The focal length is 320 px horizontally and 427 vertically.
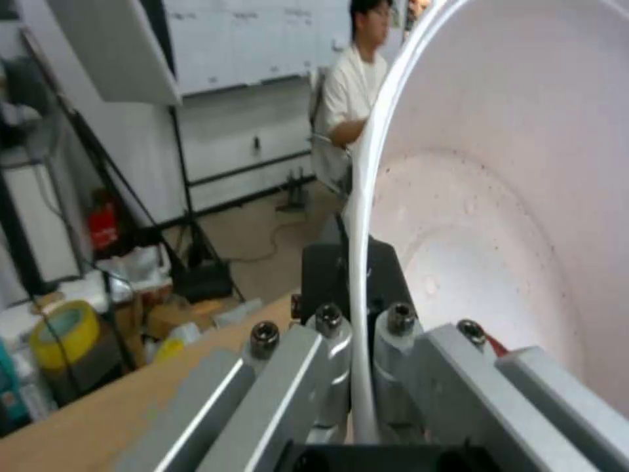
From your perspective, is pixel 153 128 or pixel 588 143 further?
pixel 153 128

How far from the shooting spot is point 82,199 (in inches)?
83.53

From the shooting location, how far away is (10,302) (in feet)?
2.805

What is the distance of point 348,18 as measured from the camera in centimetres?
280.7

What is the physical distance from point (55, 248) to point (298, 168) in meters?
2.047

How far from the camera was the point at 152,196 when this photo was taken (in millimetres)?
2428

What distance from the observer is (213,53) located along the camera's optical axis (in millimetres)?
2271

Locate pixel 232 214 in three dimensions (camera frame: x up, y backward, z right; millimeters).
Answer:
(145, -2781, -714)

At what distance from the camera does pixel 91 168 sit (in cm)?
214.8

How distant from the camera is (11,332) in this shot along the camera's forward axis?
74.3 centimetres

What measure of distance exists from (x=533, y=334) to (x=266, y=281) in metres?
1.960

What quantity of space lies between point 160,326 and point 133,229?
2.840 ft

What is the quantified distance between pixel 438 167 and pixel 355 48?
1827mm

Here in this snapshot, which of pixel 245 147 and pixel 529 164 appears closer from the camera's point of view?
pixel 529 164

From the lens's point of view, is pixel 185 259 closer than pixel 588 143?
No

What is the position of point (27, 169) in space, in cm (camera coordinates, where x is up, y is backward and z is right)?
(19.1, -119.4, -109.1)

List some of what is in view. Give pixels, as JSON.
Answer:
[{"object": "white bowl", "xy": [361, 261]}]

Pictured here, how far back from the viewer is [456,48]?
17.6cm
